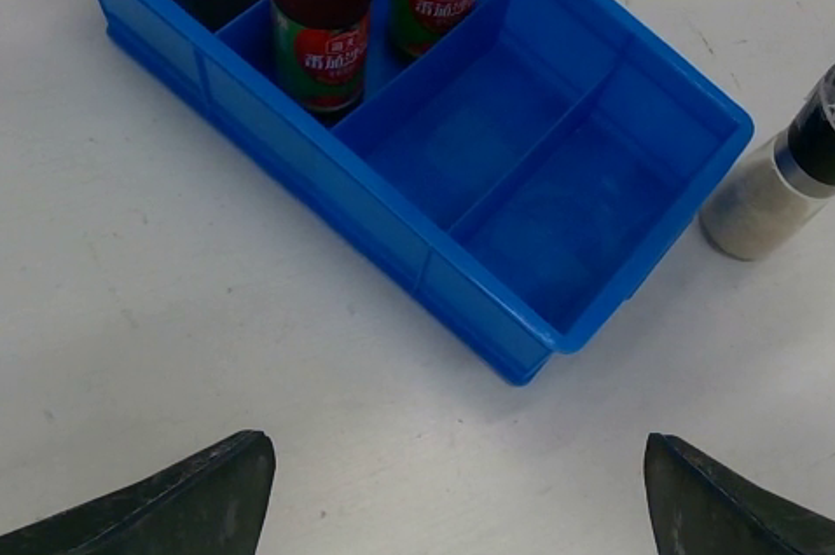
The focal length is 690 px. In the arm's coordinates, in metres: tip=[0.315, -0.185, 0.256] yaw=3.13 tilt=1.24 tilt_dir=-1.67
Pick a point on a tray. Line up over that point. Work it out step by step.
Tray: pixel (510, 140)
Going straight down, the gripper lands at: (366, 546)
Error right in the image ≈ 0.079 m
Error up in the image ≈ 0.262 m
Image right, in the arm's axes = (cos(yaw), sin(yaw)) = (cos(3.13), sin(3.13)) = (-1.000, 0.012)
Image up, in the arm's axes = (-sin(yaw), cos(yaw)) = (-0.012, -1.000)
Move = error right × image right + error up × image up = 0.079 × (-1.000, 0.012) + 0.262 × (-0.012, -1.000) = (-0.082, -0.261) m
Target = tip + move = (0.315, -0.185) + (-0.082, -0.261) = (0.233, -0.446) m
Distance to move = √((-0.082)² + (-0.261)²) = 0.274 m
Lined up before the move (within 0.02 m)? 0.274 ≥ 0.02, so no
